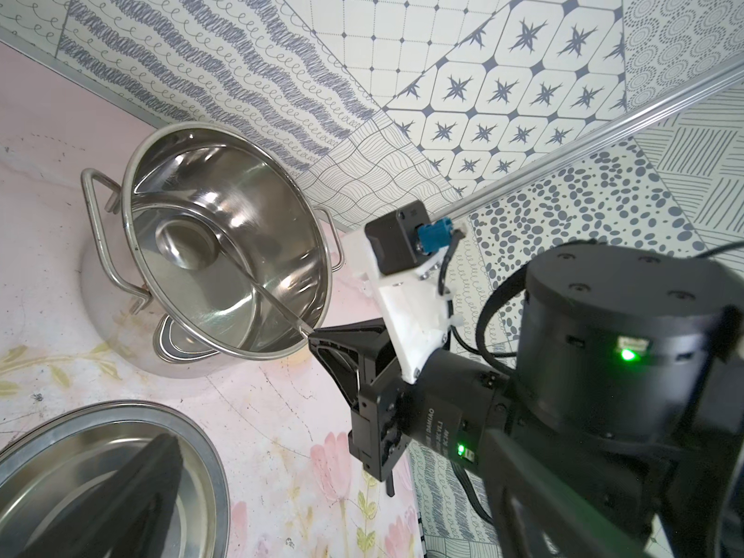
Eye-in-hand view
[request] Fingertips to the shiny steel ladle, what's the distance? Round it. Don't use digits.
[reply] forty-five centimetres
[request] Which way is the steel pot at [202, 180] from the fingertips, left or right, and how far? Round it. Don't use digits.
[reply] left eighteen centimetres
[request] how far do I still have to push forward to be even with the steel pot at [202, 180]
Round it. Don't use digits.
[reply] forty centimetres
